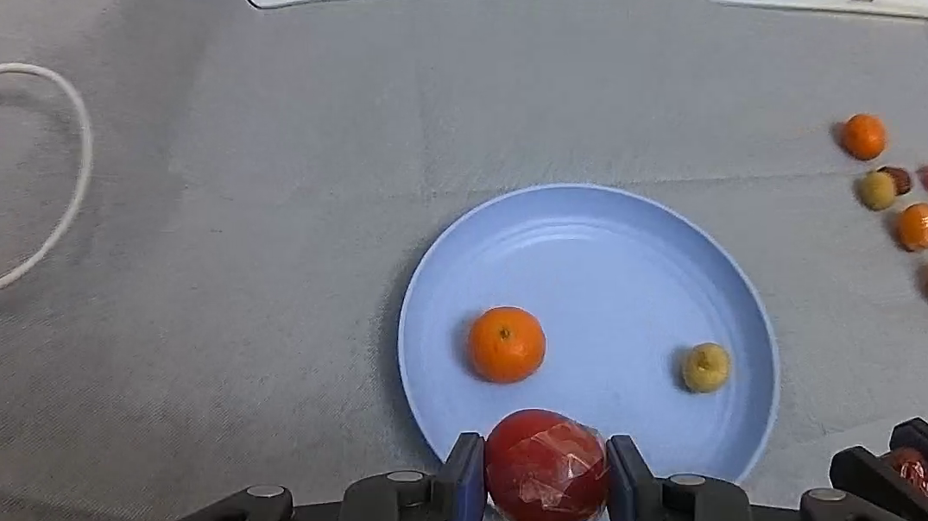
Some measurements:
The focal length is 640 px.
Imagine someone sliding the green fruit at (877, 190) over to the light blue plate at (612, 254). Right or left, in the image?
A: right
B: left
B: left

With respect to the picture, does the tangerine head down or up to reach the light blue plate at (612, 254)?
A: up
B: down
A: up

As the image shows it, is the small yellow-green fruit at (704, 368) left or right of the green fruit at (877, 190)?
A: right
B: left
B: left

